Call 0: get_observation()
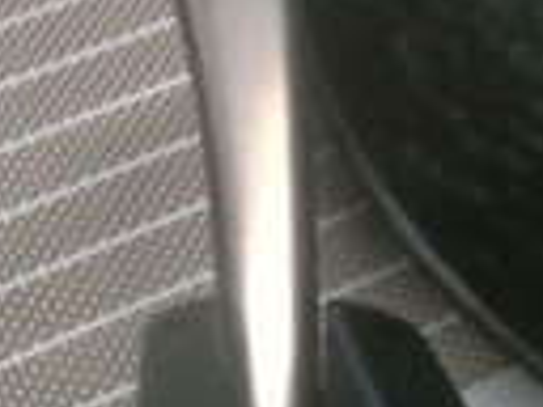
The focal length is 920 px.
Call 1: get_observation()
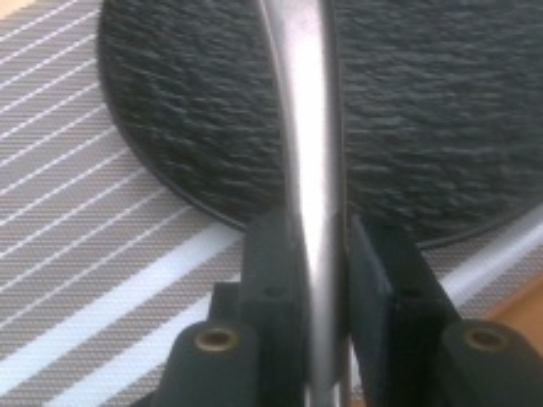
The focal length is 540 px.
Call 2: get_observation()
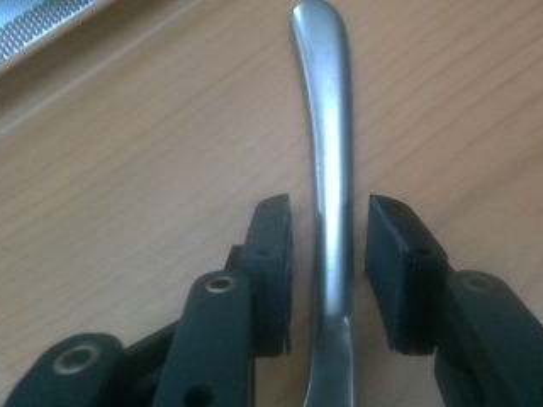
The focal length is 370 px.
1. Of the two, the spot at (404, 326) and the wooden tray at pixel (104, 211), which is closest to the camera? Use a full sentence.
Of the wooden tray at pixel (104, 211) and the spot at (404, 326), the one nearer the lens is the spot at (404, 326).
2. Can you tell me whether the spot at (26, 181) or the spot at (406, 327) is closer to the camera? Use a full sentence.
From the camera's viewpoint, the closer of the spot at (26, 181) and the spot at (406, 327) is the spot at (406, 327).
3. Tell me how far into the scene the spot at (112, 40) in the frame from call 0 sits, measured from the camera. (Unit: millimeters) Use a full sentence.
The distance between the lens and the spot at (112, 40) in the frame from call 0 is 181 millimeters.
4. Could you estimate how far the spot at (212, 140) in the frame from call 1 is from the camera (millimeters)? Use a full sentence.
The distance between the camera and the spot at (212, 140) in the frame from call 1 comes out to 203 millimeters.
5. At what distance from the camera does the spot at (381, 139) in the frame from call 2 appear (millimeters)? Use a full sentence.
Looking through the camera, the spot at (381, 139) in the frame from call 2 is about 121 millimeters away.
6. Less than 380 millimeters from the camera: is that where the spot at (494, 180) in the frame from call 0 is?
yes
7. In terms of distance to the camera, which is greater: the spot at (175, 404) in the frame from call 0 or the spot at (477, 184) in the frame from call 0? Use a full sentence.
Of the spot at (175, 404) in the frame from call 0 and the spot at (477, 184) in the frame from call 0, the one with the larger depth is the spot at (477, 184) in the frame from call 0.
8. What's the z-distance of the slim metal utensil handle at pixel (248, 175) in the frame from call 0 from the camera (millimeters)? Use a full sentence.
The distance from the camera to the slim metal utensil handle at pixel (248, 175) in the frame from call 0 is 96 millimeters.
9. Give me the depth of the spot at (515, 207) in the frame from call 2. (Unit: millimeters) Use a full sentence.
In camera coordinates, the spot at (515, 207) in the frame from call 2 has a depth of 115 millimeters.
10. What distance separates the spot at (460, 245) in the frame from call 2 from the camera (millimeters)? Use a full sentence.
The spot at (460, 245) in the frame from call 2 appears at a camera distance of 113 millimeters.
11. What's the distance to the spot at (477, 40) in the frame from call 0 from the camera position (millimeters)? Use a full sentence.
In camera coordinates, the spot at (477, 40) in the frame from call 0 has a depth of 173 millimeters.
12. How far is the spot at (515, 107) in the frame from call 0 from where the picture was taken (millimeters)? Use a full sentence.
The image puts the spot at (515, 107) in the frame from call 0 at a depth of 168 millimeters.
